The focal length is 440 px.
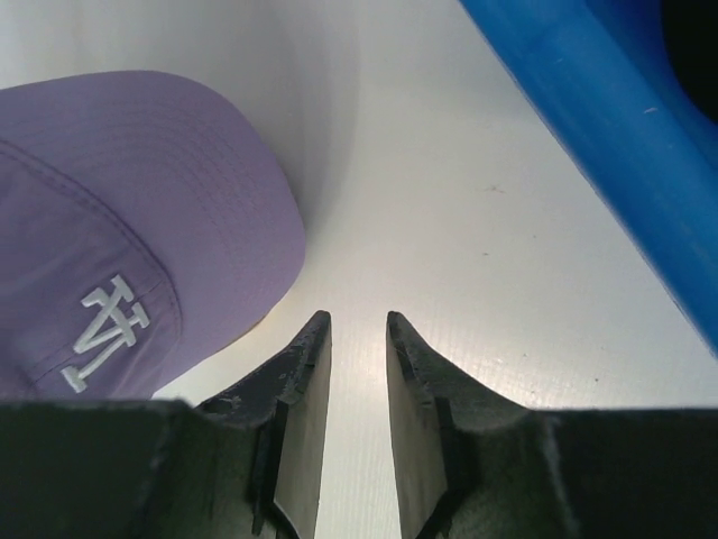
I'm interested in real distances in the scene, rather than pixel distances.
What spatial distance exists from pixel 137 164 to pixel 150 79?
0.139ft

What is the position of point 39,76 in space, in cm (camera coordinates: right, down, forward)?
(-29.5, -17.5, 39.6)

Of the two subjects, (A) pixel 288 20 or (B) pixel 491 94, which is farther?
(A) pixel 288 20

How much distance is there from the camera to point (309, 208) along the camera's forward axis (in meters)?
0.28

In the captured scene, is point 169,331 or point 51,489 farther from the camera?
point 169,331

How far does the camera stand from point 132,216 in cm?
17.9

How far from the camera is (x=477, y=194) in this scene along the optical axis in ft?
0.74

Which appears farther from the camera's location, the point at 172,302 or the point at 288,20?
the point at 288,20

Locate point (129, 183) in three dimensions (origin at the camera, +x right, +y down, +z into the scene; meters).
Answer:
(-0.096, -0.035, 0.179)

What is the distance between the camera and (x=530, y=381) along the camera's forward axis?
0.23 meters

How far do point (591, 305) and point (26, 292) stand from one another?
23.6cm

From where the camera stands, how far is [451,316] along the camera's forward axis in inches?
9.74

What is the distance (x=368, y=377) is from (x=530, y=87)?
0.23m

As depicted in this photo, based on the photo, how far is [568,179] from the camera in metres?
0.20

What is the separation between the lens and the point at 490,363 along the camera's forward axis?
24.2 cm

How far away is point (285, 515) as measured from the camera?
6.9 cm

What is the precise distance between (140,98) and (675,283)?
204 millimetres

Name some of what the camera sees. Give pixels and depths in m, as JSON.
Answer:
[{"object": "white logo", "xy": [107, 327], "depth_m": 0.171}]
